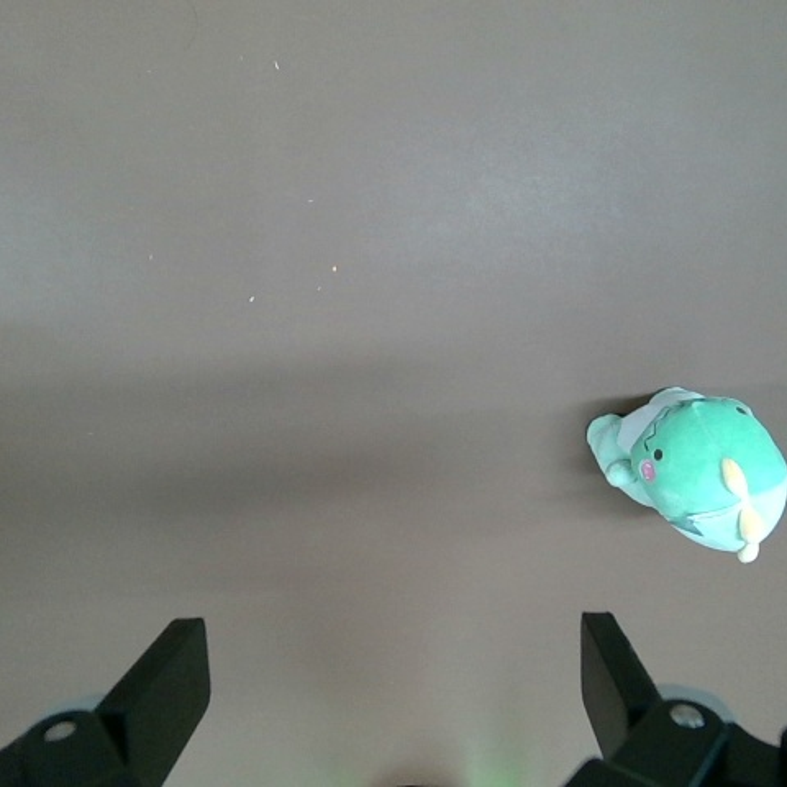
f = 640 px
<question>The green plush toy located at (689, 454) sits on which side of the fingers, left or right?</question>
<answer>Right</answer>
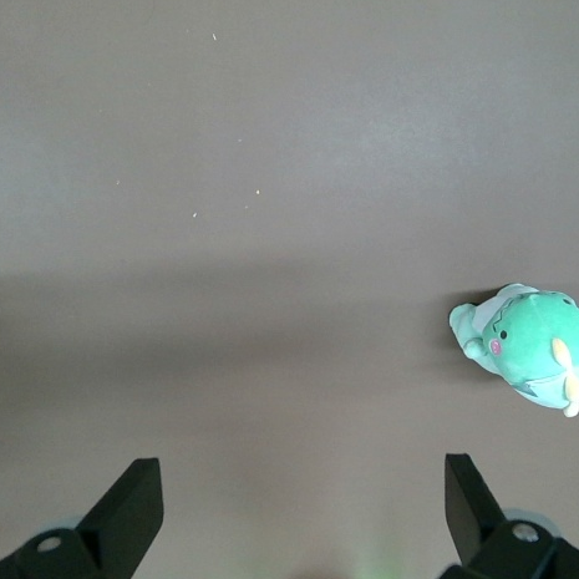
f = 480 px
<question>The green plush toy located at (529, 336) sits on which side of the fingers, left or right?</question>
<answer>Right</answer>
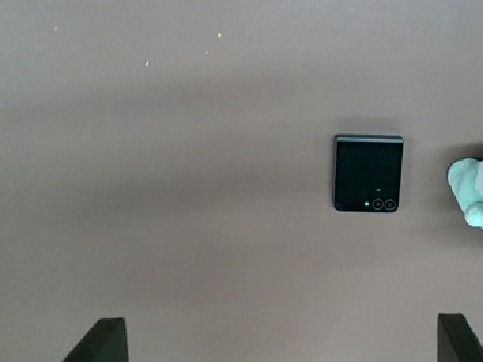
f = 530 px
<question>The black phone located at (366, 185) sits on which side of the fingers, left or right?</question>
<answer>Right</answer>
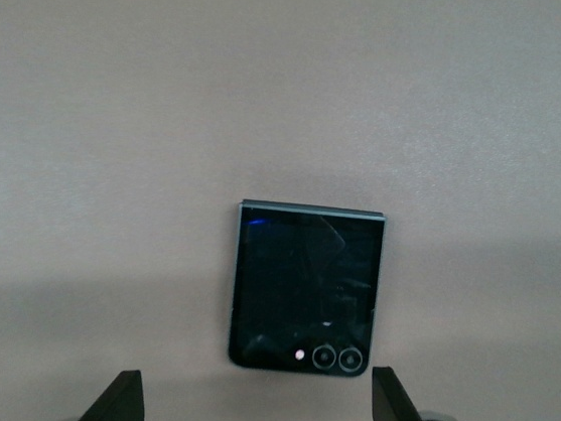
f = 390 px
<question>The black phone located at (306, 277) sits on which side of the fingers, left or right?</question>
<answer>Right</answer>
